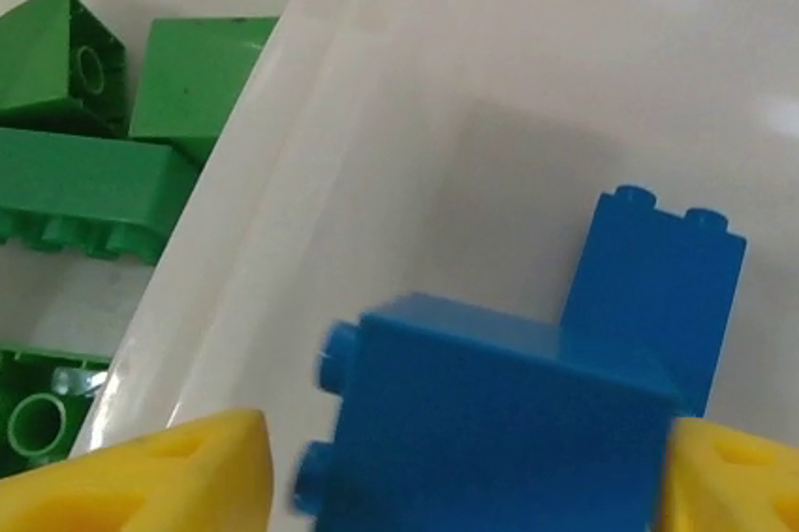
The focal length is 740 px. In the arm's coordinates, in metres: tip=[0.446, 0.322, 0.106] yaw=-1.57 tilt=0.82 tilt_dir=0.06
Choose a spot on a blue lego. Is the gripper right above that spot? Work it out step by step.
Blue lego: pixel (485, 480)
Where the gripper would land: (459, 453)
Gap right in the image ≈ 0.004 m
Gap up in the image ≈ -0.003 m
Image right, in the arm's axes = (cos(yaw), sin(yaw)) = (cos(-1.57), sin(-1.57)) = (0.001, -1.000)
Image up, in the arm's axes = (-sin(yaw), cos(yaw)) = (1.000, 0.001)
Move = gap right × image right + gap up × image up = 0.004 × (0.001, -1.000) + (-0.003) × (1.000, 0.001) = (-0.003, -0.004) m
Goal = tip + move = (0.446, 0.322) + (-0.003, -0.004) = (0.443, 0.318) m
Length of the move = √((-0.003)² + (-0.004)²) = 0.005 m
Lined up (within 0.02 m)? 0.005 < 0.02, so yes
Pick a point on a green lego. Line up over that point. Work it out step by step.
Green lego: pixel (44, 68)
Where the gripper would land: (459, 453)
Gap right in the image ≈ -0.104 m
Gap up in the image ≈ 0.087 m
Image right, in the arm's axes = (cos(yaw), sin(yaw)) = (cos(-1.57), sin(-1.57)) = (0.001, -1.000)
Image up, in the arm's axes = (-sin(yaw), cos(yaw)) = (1.000, 0.001)
Move = gap right × image right + gap up × image up = -0.104 × (0.001, -1.000) + 0.087 × (1.000, 0.001) = (0.087, 0.104) m
Goal = tip + move = (0.446, 0.322) + (0.087, 0.104) = (0.533, 0.426) m
Length of the move = √(0.087² + 0.104²) = 0.136 m
Lined up already (within 0.02 m)? 0.136 ≥ 0.02, so no
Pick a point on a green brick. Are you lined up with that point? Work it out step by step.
Green brick: pixel (198, 62)
Where the gripper would land: (459, 453)
Gap right in the image ≈ -0.065 m
Gap up in the image ≈ 0.087 m
Image right, in the arm's axes = (cos(yaw), sin(yaw)) = (cos(-1.57), sin(-1.57)) = (0.001, -1.000)
Image up, in the arm's axes = (-sin(yaw), cos(yaw)) = (1.000, 0.001)
Move = gap right × image right + gap up × image up = -0.065 × (0.001, -1.000) + 0.087 × (1.000, 0.001) = (0.087, 0.065) m
Goal = tip + move = (0.446, 0.322) + (0.087, 0.065) = (0.533, 0.387) m
Length of the move = √(0.087² + 0.065²) = 0.109 m
Lined up (within 0.02 m)? 0.109 ≥ 0.02, so no
